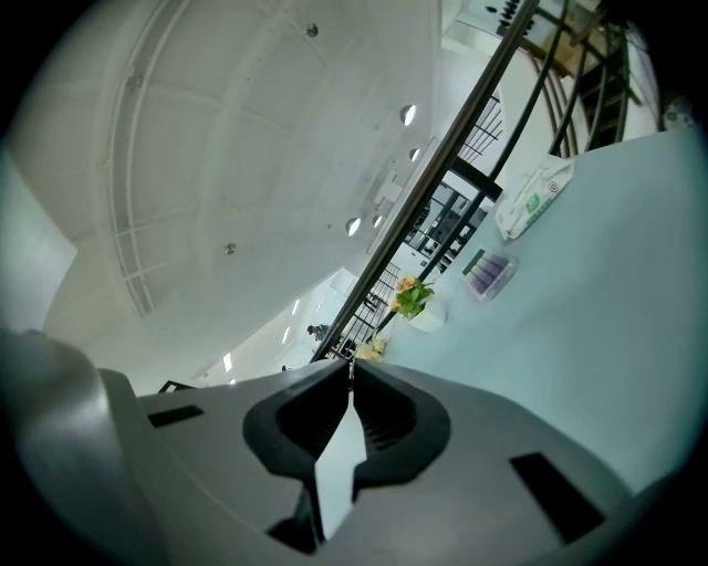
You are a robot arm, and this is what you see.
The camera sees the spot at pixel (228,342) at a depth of 2.134 m.
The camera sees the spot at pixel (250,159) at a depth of 2.007 m.
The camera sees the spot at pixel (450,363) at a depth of 0.257 m.
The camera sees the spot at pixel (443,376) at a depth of 0.252 m.
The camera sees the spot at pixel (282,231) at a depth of 3.328 m.
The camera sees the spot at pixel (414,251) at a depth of 6.575 m.
